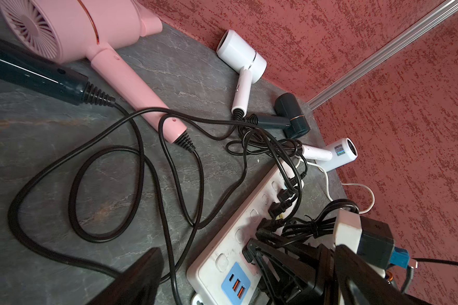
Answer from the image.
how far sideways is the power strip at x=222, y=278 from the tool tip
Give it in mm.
29 to the left
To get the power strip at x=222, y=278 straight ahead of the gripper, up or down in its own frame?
down
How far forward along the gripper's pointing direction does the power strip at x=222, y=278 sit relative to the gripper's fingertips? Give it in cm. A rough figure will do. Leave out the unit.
6
